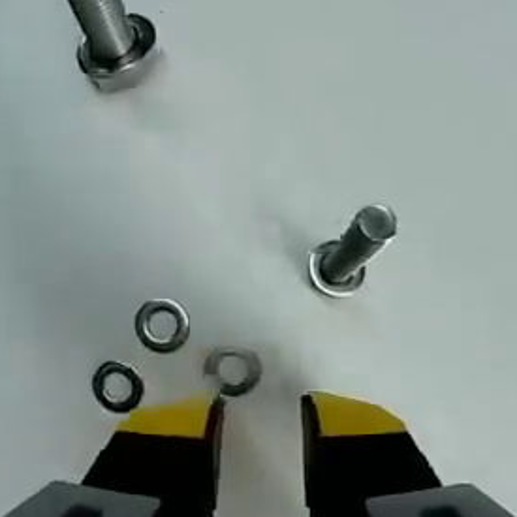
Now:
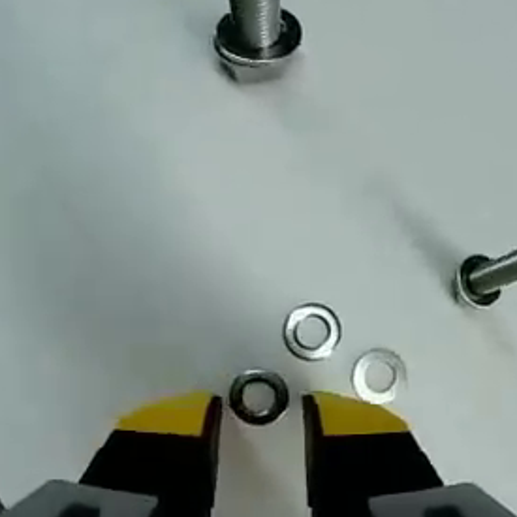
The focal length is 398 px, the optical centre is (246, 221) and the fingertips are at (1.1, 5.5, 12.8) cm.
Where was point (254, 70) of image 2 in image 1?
[114, 79]
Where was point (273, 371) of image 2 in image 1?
[128, 363]
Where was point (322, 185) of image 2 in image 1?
[174, 183]
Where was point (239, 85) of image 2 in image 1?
[103, 94]
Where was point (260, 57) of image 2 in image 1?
[118, 66]
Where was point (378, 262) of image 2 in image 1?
[227, 254]
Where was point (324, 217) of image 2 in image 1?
[174, 214]
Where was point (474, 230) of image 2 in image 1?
[336, 215]
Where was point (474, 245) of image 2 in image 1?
[332, 232]
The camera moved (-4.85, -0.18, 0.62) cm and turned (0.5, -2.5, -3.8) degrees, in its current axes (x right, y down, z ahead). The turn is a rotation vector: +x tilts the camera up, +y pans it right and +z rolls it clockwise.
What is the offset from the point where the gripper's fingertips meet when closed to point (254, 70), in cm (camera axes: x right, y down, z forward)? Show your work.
Match in image 1: (114, 79)
Lens distortion: too large to triangulate
Depth ≈ 15.4 cm
Right of the camera ≈ 0.3 cm
Down from the camera ≈ -6.2 cm
From the fingertips = (right, down, depth) − fingertips = (0.3, -6.2, 15.4) − (1.1, 5.5, 12.8) = (-0.8, -11.7, 2.6) cm
Is that point where the fingertips would close? no
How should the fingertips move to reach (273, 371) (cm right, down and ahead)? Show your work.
Match in image 1: (128, 363)
Lens distortion: too large to triangulate
Depth ≈ 12.6 cm
Right of the camera ≈ 0.9 cm
Down from the camera ≈ 5.0 cm
From the fingertips = (right, down, depth) − fingertips = (0.9, 5.0, 12.6) − (1.1, 5.5, 12.8) = (-0.2, -0.5, -0.2) cm
Is that point where the fingertips would close? yes
